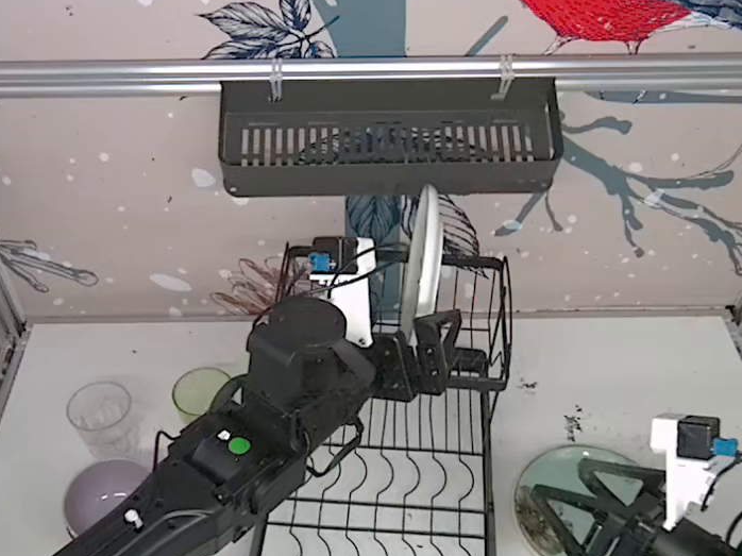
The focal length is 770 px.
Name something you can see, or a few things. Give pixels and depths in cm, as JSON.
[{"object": "clear glass tumbler", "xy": [102, 414], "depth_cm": 107.9}, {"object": "horizontal aluminium frame bar", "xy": [223, 70], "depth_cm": 96.3}]
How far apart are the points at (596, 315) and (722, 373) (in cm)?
21.2
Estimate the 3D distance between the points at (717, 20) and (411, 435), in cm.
63.2
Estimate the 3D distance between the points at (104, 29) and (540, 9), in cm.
52.2
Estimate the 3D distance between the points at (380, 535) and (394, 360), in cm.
38.5
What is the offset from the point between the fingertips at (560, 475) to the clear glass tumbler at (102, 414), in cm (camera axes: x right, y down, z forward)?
-53.5, -4.2, 36.8
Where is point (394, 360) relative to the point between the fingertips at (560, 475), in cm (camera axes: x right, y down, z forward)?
-15.8, -10.4, -7.2
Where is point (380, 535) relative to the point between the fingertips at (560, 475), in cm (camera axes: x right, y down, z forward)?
-15.3, 10.4, 25.2
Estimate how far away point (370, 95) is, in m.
0.95
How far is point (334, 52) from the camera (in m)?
0.96
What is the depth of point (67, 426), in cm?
99.8
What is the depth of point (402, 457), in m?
1.04
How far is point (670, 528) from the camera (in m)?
0.64
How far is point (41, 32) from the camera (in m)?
0.93
